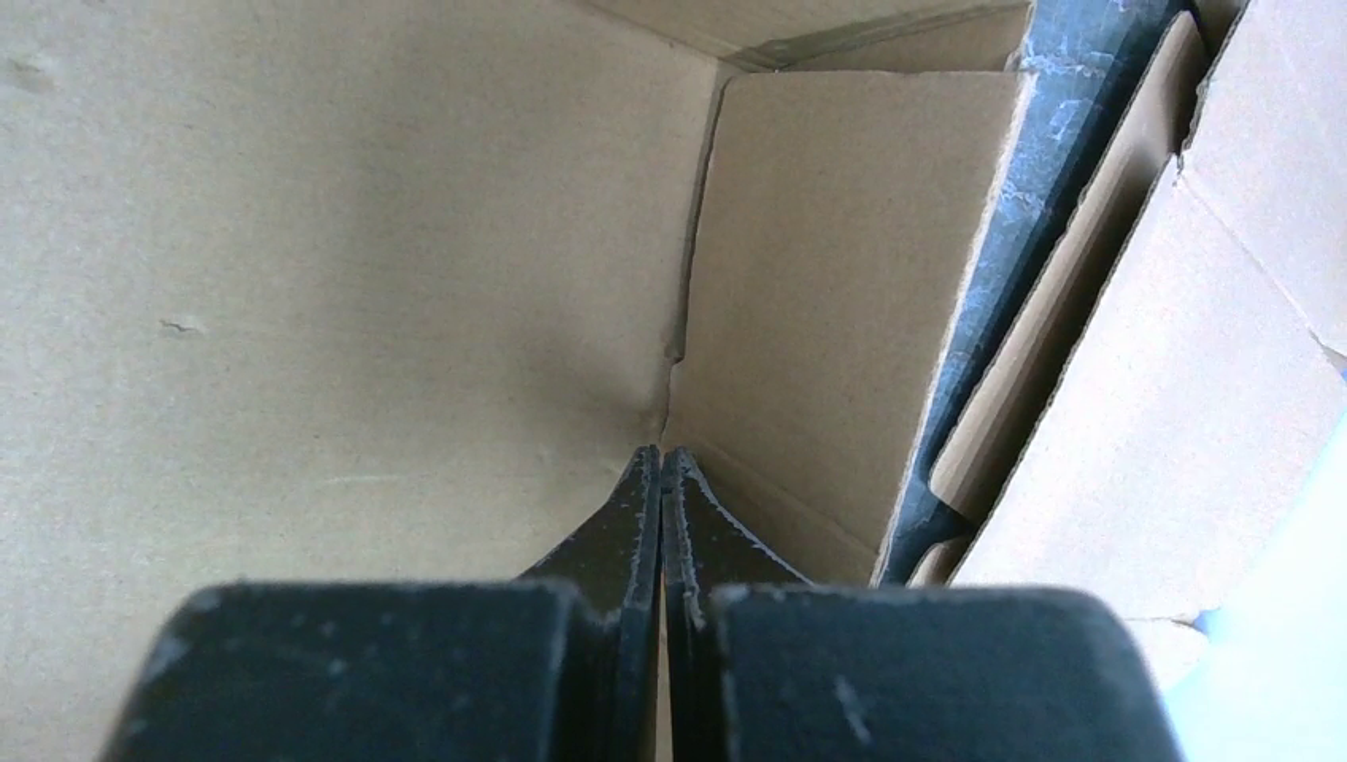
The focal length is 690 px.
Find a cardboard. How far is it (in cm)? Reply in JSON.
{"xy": [984, 445], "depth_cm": 22.5}
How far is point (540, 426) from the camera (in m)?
0.144
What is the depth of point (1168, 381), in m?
0.292
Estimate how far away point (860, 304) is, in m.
0.111
